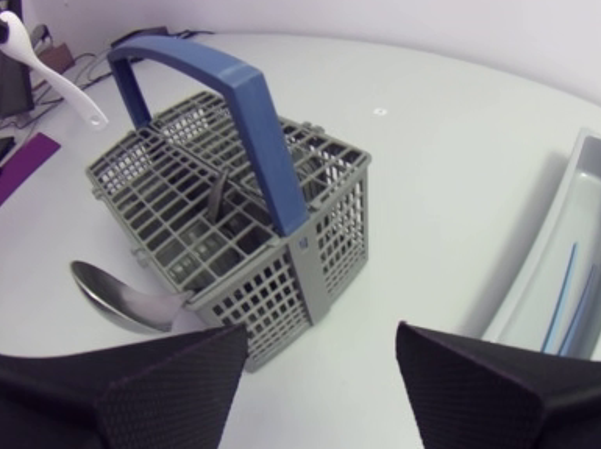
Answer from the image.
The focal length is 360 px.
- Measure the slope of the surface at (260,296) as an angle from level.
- 87°
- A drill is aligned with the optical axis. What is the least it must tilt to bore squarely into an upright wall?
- 47°
